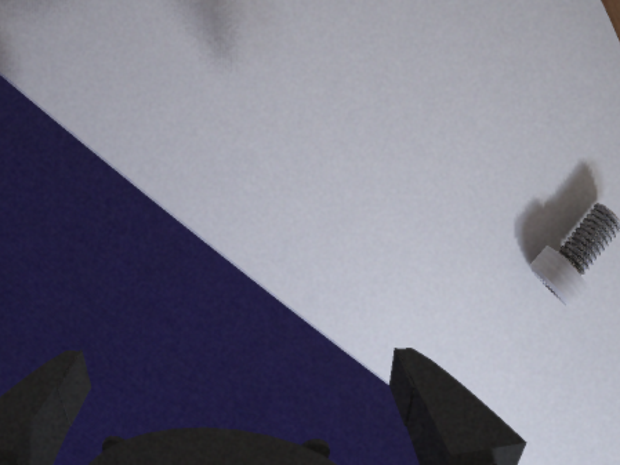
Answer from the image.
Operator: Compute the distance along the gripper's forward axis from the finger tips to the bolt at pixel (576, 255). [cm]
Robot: Roughly 7.1cm.
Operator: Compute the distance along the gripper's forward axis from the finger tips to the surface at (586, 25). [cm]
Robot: Roughly 8.9cm.
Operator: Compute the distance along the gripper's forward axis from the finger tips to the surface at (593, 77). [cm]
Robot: Roughly 9.0cm.
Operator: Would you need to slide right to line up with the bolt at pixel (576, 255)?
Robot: yes
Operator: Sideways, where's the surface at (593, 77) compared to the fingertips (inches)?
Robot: 6.8in right, more or less.
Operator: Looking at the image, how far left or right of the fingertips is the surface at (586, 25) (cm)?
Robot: Estimate: 16.6cm right.
